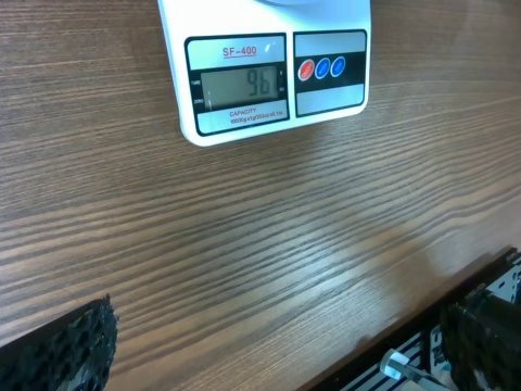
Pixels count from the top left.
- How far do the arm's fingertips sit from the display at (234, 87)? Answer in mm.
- 156 mm
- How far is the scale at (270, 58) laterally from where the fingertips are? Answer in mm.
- left by 10 mm
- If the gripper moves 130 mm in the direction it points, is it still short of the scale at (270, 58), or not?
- yep
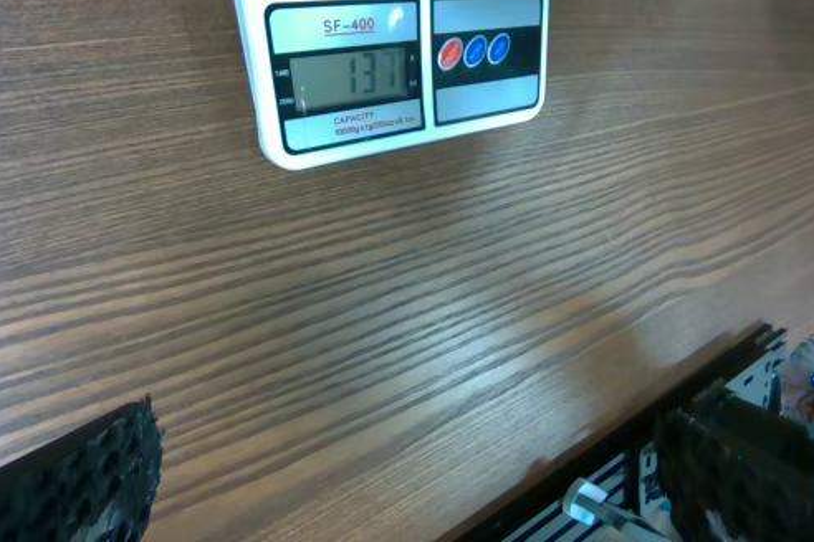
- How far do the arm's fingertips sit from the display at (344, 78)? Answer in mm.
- 157 mm
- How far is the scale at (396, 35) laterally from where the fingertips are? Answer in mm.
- left by 10 mm
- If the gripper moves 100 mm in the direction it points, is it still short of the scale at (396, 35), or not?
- yep
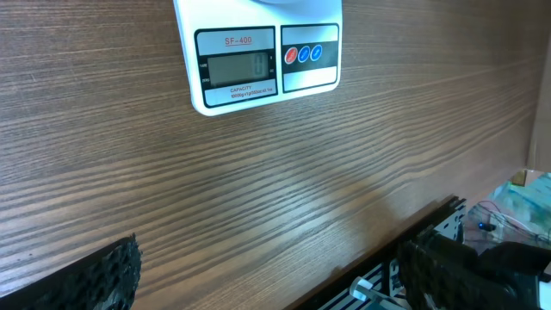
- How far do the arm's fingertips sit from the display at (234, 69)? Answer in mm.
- 157 mm
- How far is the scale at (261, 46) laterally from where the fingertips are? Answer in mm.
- left by 12 mm
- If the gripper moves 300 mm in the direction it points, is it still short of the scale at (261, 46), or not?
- nope
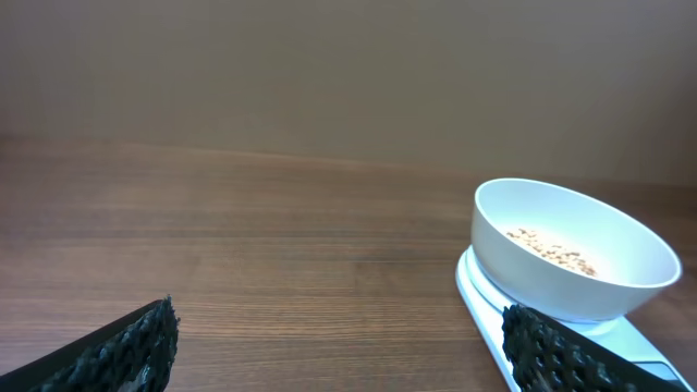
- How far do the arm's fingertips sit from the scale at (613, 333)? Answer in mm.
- 337 mm
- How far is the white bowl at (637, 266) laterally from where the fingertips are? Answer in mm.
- right by 267 mm
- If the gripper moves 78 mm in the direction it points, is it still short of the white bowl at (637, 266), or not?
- yep
